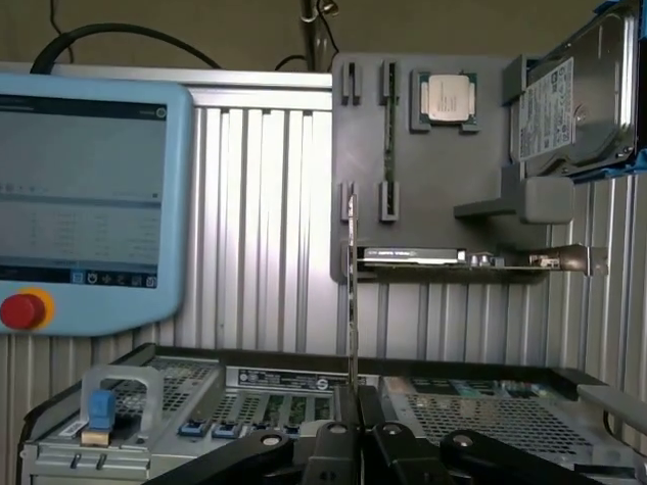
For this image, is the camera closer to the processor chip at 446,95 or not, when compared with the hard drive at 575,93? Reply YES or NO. NO
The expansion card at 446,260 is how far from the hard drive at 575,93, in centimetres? It's about 15 cm.
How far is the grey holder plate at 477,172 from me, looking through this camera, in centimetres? 38 cm from the camera.
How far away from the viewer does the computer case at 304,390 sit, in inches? Depth: 15 in.
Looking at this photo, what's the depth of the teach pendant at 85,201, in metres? It's about 0.35 m away.
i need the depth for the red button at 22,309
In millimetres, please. Roughly 329 mm.
